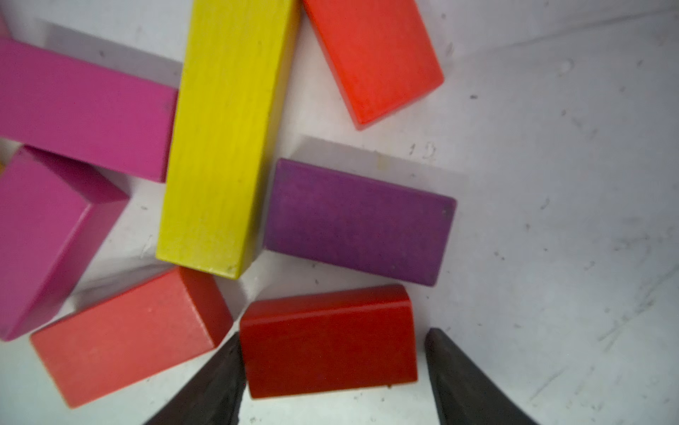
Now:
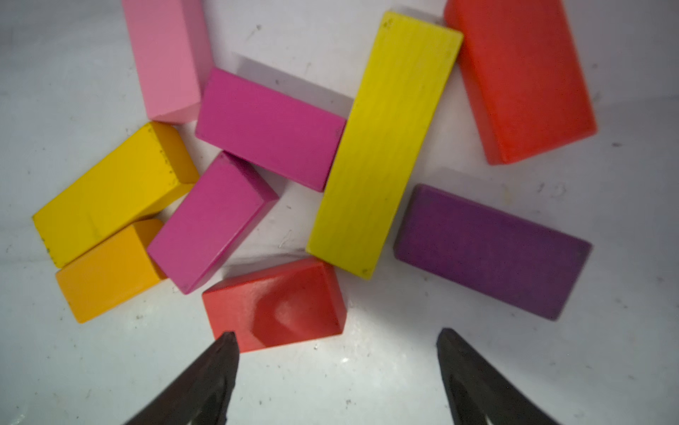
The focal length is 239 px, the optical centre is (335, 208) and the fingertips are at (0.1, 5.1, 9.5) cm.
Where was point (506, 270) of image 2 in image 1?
[377, 241]
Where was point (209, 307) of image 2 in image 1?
[43, 351]
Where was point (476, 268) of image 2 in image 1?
[350, 245]
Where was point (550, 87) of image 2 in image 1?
[389, 35]
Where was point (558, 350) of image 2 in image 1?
[451, 314]
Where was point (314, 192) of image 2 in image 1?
[156, 184]
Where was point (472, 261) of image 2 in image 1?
[344, 237]
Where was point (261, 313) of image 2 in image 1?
[112, 345]
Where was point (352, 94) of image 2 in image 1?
[182, 58]
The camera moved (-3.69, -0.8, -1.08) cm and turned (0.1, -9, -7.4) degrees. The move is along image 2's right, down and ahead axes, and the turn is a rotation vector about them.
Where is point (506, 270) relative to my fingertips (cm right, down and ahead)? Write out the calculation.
Match in image 1: (377, 241)
Lens distortion: small
With the camera's turn undone = (377, 241) rotated by (-0.1, 9, 7.4) degrees = (412, 251)
Shift in x = 412 - 506 = -94 px
Pixels from centre = 412 - 335 = 77 px
Depth = (focal length × move right - pixels from centre × move ahead) / shift = (239 × (-3.69) - 77 × (-1.08)) / (-94) = (-881.91 - (-83.16)) / (-94) = -798.75 / (-94) = 8.5 cm
Right of the camera = (x - centre x) × depth / focal length = (506 - 335) × 8.5 / 239 = 6.1 cm
Down from the camera = (y - centre y) × depth / focal length = (270 - 208) × 8.5 / 239 = 2.2 cm
Offset = (right, down, depth) - fingertips = (6.1, 2.2, 8.5) - (0.1, 5.1, 9.5) = (6.0, -2.9, -1.0) cm
Between the fingers? no
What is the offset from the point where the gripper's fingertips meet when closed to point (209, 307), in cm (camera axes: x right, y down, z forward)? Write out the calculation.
Match in image 1: (43, 351)
Lens distortion: small
With the camera's turn undone = (43, 351) rotated by (-0.1, 9, 7.4) degrees = (109, 299)
Shift in x = 109 - 209 = -100 px
Pixels from centre = 109 - 335 = -226 px
Depth = (focal length × move right - pixels from centre × move ahead) / shift = (239 × (-3.69) - (-226) × (-1.08)) / (-100) = (-881.91 - 244.08) / (-100) = -1125.99 / (-100) = 11.3 cm
Right of the camera ≈ -6.0 cm
Down from the camera ≈ 4.4 cm
Offset = (right, down, depth) - fingertips = (-6.0, 4.4, 11.3) - (0.1, 5.1, 9.5) = (-6.1, -0.7, 1.8) cm
Between the fingers? no
